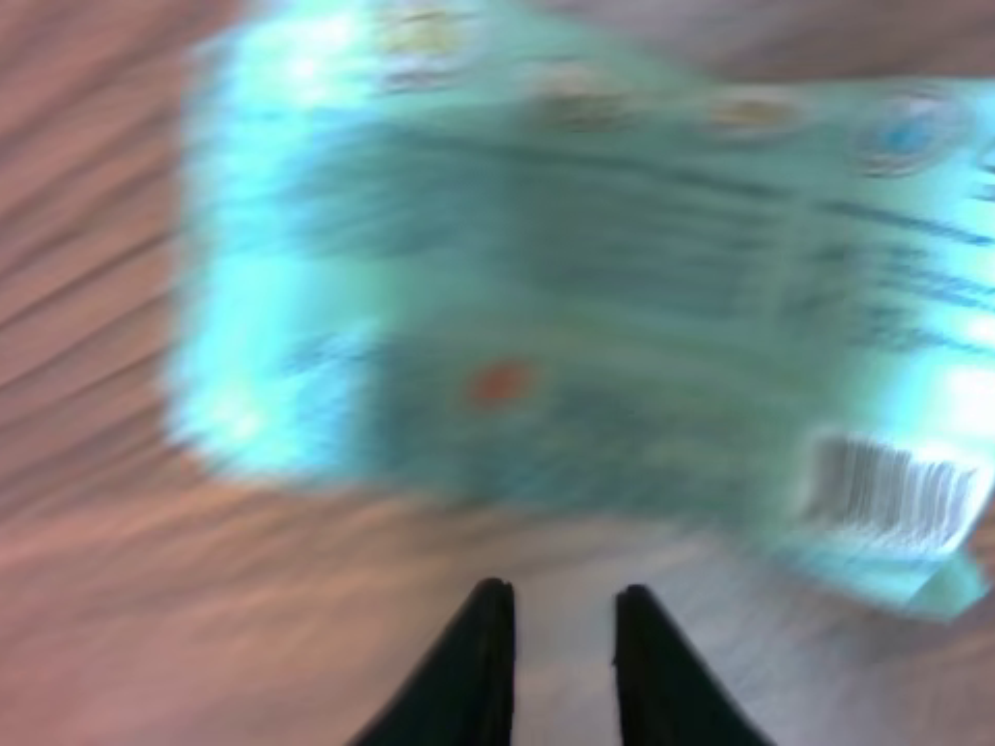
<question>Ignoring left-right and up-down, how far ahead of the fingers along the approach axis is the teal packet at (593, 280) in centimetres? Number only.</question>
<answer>3.7</answer>
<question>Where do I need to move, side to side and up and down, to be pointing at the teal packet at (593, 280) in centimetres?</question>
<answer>0.3 to the right; 3.8 up</answer>
